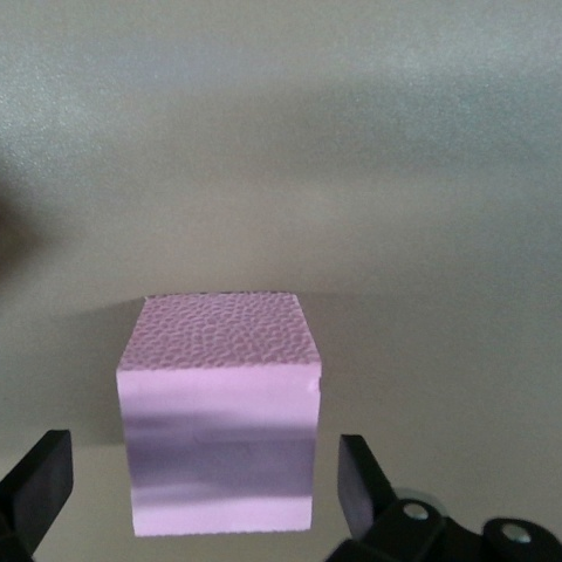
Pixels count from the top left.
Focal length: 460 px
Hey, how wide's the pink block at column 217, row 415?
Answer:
About 59 millimetres
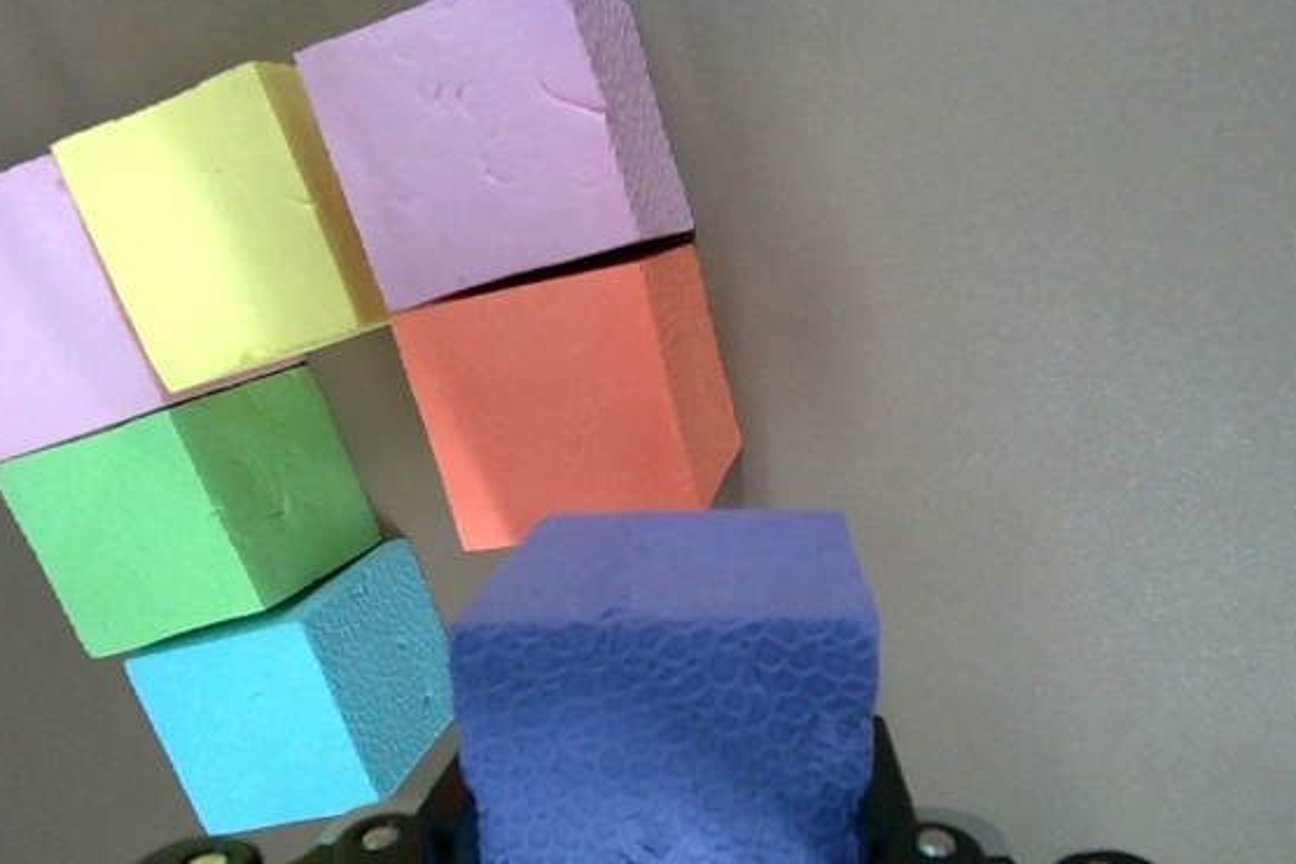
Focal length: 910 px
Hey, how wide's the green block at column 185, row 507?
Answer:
About 57 millimetres
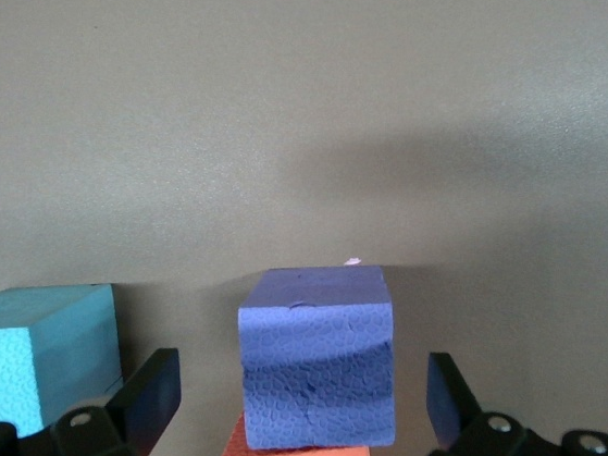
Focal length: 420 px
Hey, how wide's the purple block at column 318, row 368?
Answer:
About 58 millimetres
